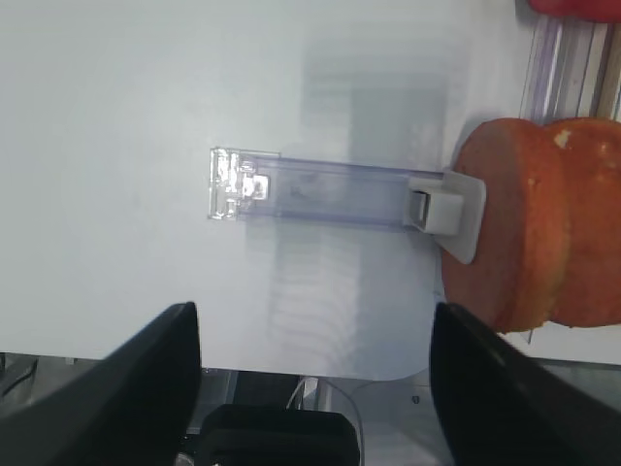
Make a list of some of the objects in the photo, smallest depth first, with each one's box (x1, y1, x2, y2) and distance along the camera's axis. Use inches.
- red object: [441, 118, 621, 332]; 6.7 in
- orange round object: [442, 118, 570, 332]; 6.9 in
- orange round object: [545, 118, 621, 327]; 8.2 in
- clear plastic box: [209, 148, 441, 228]; 10.2 in

